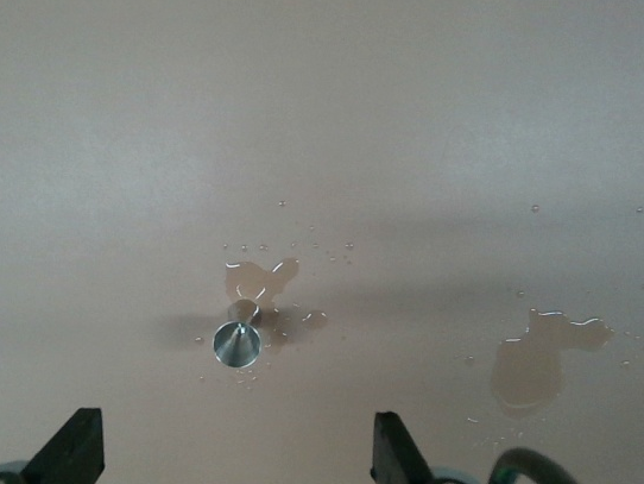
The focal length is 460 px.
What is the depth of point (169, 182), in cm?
55.0
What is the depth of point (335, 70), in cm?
52.9
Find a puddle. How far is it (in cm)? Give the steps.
Location: (526, 377)
Opposite edges: (498, 401), (572, 321)
Apparent size = √((572 − 498)² + (401 − 321)²) = 109 px
Actual size ≈ 13.5 cm
Depth = focal length × actual size / apparent size = 460 × 13.5 / 109 = 57.0 cm
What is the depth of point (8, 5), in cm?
52.7
